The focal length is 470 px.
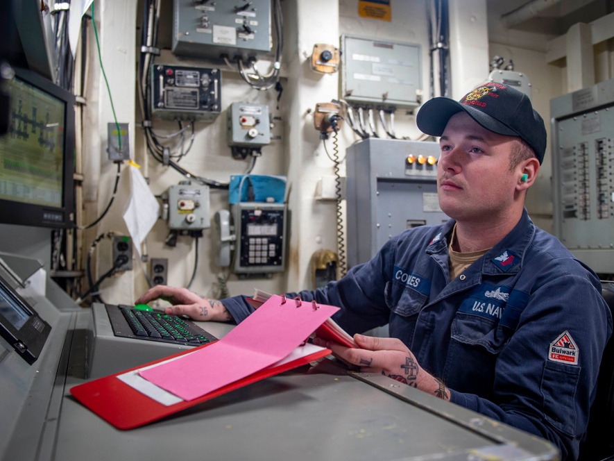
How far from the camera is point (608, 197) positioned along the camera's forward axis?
2823mm

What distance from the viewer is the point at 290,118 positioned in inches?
107

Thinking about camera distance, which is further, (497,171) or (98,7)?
(98,7)

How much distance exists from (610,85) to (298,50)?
1883 mm

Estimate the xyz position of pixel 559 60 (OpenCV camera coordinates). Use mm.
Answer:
(1923, -1297, 3566)

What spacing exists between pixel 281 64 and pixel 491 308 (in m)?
2.13

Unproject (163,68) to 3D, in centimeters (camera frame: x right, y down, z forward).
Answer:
(-74, -84, 240)

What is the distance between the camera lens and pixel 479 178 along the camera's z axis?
118 cm

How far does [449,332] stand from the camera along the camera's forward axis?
1136 mm

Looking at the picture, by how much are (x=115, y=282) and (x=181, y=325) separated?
4.12ft

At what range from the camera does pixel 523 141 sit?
1.20m

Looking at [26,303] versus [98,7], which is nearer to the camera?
[26,303]

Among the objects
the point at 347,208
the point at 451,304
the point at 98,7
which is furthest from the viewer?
the point at 347,208

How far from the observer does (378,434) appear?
505 mm

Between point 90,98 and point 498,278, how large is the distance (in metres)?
1.98

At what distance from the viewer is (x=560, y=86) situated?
3.61 meters

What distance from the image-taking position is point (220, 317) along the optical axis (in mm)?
1308

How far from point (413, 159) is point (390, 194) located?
0.75 feet

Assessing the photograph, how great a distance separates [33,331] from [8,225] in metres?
0.89

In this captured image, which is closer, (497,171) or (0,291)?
(0,291)

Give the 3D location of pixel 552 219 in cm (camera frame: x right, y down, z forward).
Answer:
(171, -8, 326)

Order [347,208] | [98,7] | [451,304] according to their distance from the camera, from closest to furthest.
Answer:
[451,304], [98,7], [347,208]

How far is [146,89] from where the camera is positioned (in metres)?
2.46
